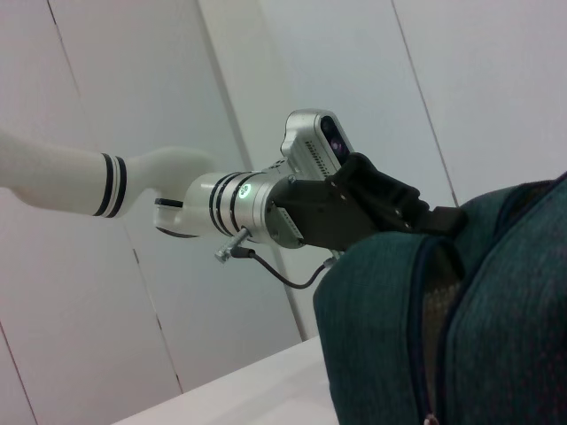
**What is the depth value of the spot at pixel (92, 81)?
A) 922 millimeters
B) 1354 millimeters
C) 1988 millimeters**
B) 1354 millimeters

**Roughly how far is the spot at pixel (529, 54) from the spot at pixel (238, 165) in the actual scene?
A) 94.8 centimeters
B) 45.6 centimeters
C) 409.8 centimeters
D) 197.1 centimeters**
A) 94.8 centimeters

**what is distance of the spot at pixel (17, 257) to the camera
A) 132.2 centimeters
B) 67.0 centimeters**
A) 132.2 centimeters

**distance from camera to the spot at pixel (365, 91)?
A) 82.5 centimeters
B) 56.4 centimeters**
A) 82.5 centimeters

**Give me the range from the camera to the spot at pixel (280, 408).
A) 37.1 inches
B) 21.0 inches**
B) 21.0 inches

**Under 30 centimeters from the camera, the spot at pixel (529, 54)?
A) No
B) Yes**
A) No

